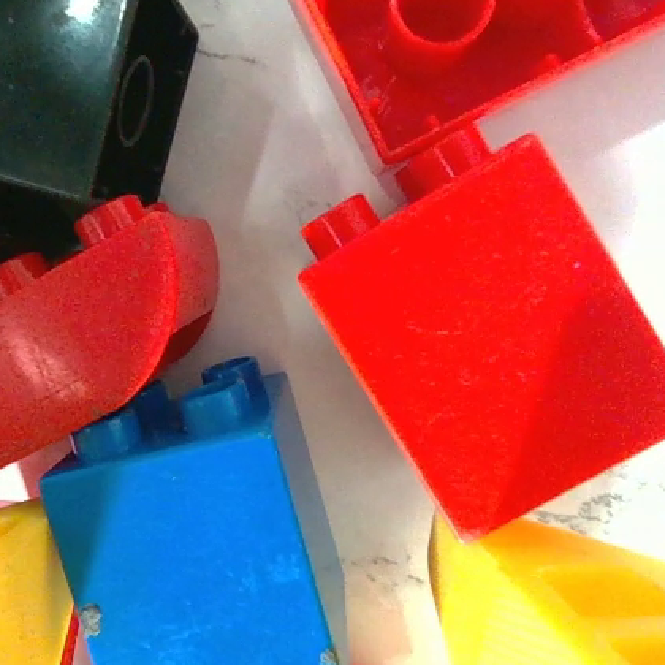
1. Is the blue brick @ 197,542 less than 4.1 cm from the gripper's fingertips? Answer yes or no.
Yes.
